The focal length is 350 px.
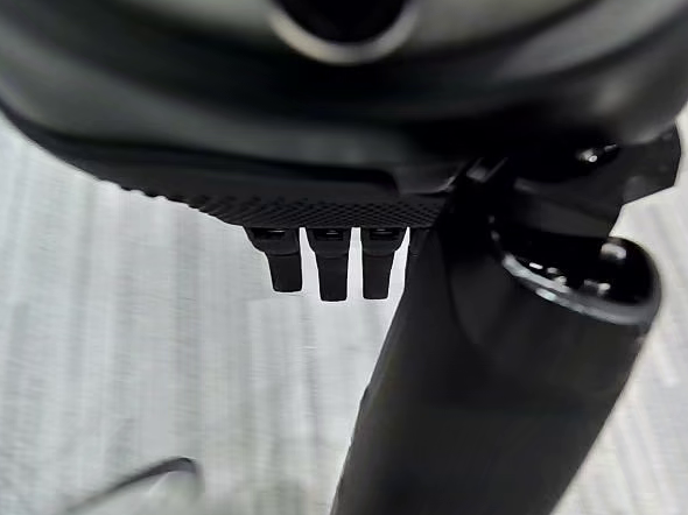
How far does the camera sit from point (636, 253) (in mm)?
61

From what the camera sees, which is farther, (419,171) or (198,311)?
(198,311)

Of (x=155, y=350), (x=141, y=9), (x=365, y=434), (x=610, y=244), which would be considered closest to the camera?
(x=141, y=9)

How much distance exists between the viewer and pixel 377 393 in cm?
8.8

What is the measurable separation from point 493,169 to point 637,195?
0.028 metres

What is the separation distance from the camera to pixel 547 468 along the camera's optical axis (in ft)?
0.227

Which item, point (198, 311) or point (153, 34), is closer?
point (153, 34)

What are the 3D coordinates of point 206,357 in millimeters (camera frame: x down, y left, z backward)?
(168, 229, -614)

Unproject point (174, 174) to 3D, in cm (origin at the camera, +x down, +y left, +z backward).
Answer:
(-1.4, 2.9, -6.4)

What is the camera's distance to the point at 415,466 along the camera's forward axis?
0.079 m

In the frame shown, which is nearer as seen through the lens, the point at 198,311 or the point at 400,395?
the point at 400,395

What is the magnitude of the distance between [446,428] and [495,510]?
0.026 metres

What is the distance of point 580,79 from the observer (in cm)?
4.7

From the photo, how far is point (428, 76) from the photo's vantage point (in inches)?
1.86

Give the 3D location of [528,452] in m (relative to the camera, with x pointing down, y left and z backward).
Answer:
(0.039, -0.037, -0.067)

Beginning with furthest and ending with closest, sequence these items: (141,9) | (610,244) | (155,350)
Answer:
1. (155,350)
2. (610,244)
3. (141,9)

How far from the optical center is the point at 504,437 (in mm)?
67

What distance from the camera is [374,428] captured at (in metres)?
0.088

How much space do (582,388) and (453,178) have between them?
44 mm

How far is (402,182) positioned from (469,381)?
3.9 centimetres

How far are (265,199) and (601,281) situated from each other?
2.55 inches

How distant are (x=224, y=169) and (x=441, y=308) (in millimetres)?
46

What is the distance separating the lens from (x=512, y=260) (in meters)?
0.057
